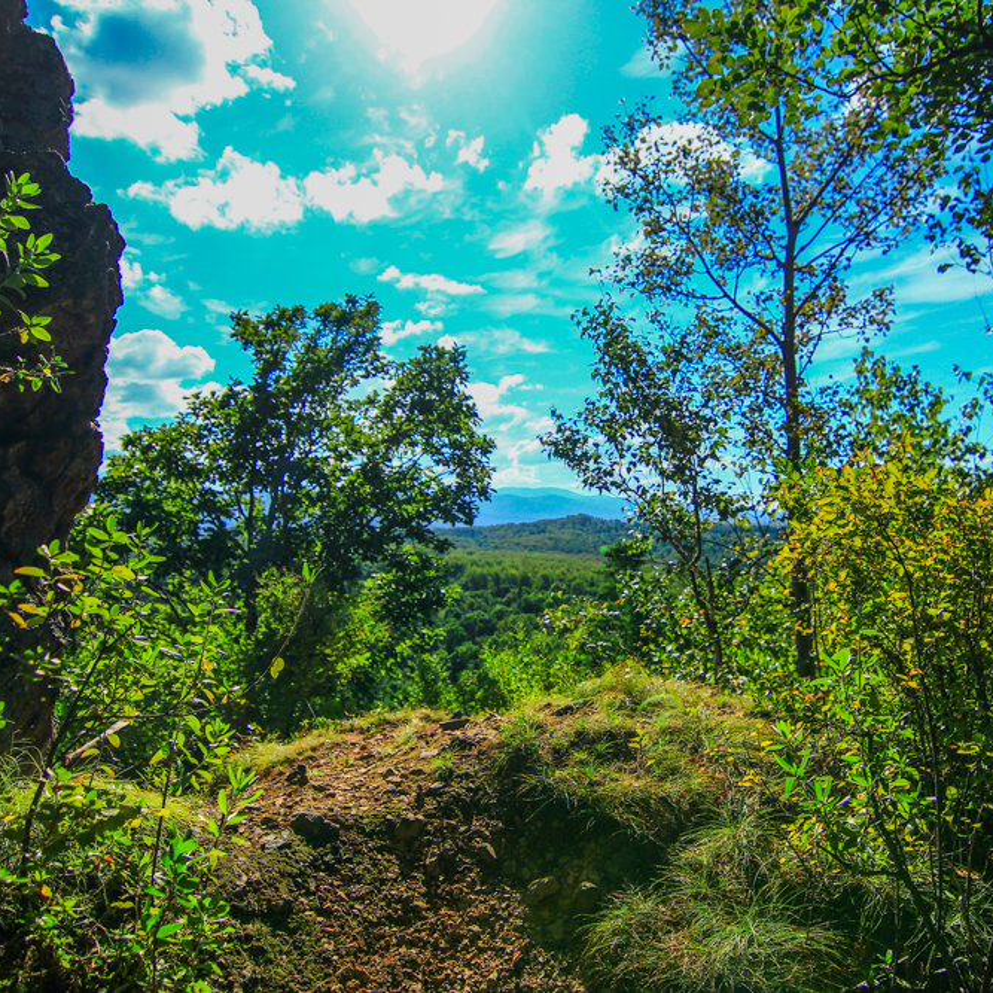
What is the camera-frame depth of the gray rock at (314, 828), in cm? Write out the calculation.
Opposite edges: (293, 815), (333, 840)
Physical size across the view ~ 29.5 cm
Apparent size = sqrt((333 - 293)**2 + (840 - 815)**2) = 47 px
Focal length ~ 610 px
Distance from the camera = focal length * physical size / apparent size = 610 * 29.5 / 47 = 382.9 cm
